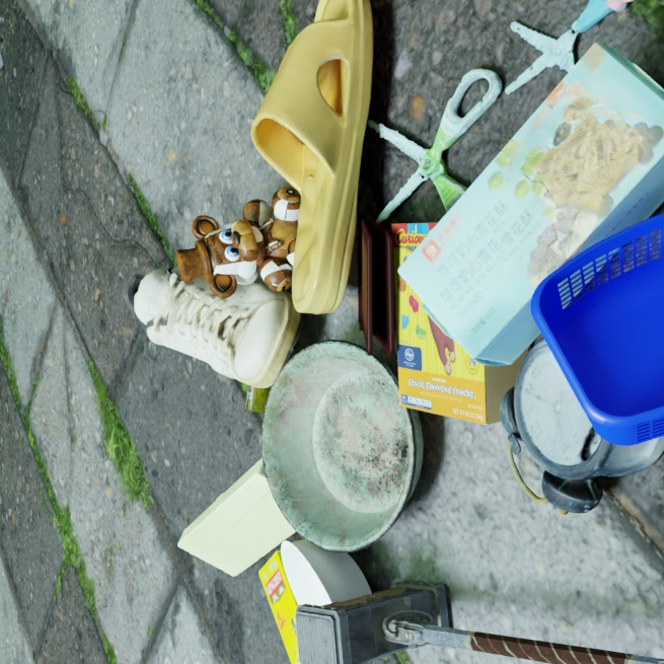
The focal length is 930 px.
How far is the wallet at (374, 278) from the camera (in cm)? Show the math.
Edge pixels: (372, 222), (372, 354)
Actual span parallel to the image plane ≈ 9.7 cm
Span in pixels = 354 − 222 = 132 px
Distance from the camera = focal length × actual span / span in pixels = 930 × 9.7 / 132 = 68.3 cm
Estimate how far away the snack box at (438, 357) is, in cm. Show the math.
Edge pixels: (434, 223), (442, 416)
Actual span parallel to the image plane ≈ 12.9 cm
Span in pixels = √((442 − 434)² + (416 − 223)²) = 193 px
Distance from the camera = focal length × actual span / span in pixels = 930 × 12.9 / 193 = 62.2 cm
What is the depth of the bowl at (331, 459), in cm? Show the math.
Edge pixels: (341, 341), (342, 552)
Actual span parallel to the image plane ≈ 16.1 cm
Span in pixels = √((342 − 341)² + (552 − 341)²) = 211 px
Distance from the camera = focal length × actual span / span in pixels = 930 × 16.1 / 211 = 71.0 cm
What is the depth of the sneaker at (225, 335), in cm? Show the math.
Edge pixels: (132, 288), (292, 348)
Actual span parallel to the image plane ≈ 15.2 cm
Span in pixels = √((292 − 132)² + (348 − 288)²) = 171 px
Distance from the camera = focal length × actual span / span in pixels = 930 × 15.2 / 171 = 82.7 cm
